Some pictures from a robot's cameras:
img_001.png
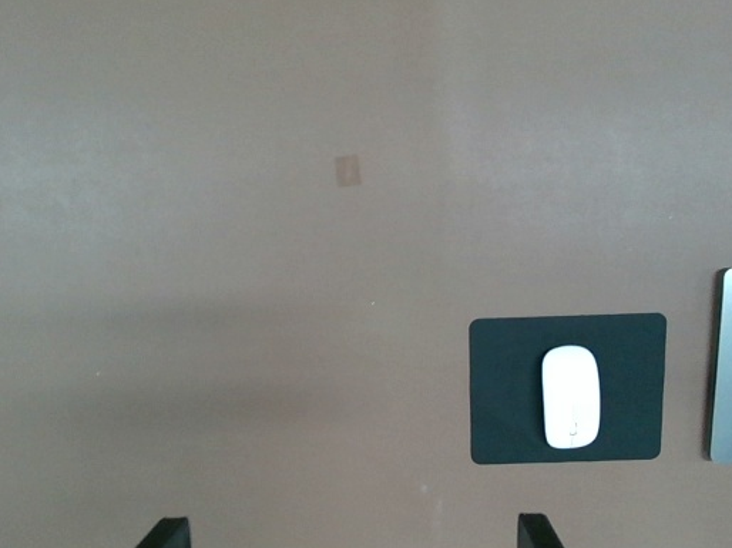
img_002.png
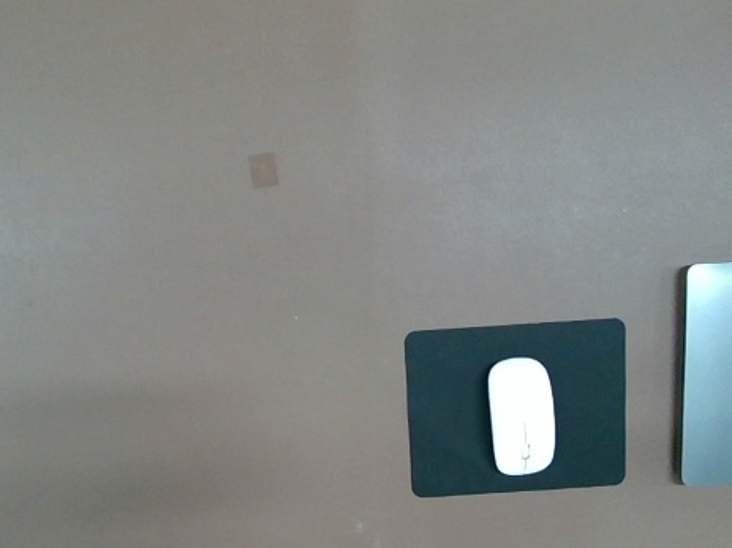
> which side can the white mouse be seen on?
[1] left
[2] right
2
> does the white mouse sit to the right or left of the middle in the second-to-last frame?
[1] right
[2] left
1
